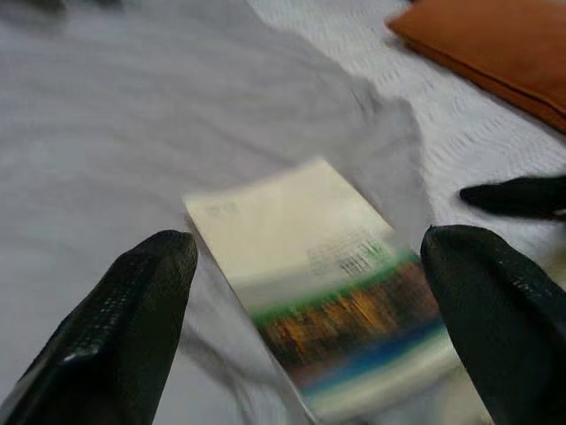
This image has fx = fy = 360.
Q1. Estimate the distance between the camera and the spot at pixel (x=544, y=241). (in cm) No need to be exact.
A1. Around 47 cm

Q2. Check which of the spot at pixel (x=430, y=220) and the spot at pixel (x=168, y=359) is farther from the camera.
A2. The spot at pixel (x=430, y=220)

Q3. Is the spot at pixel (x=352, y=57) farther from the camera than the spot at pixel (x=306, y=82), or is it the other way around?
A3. The spot at pixel (x=352, y=57)

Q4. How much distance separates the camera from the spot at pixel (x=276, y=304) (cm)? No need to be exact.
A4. Around 30 cm

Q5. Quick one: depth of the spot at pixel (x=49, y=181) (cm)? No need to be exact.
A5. Around 45 cm

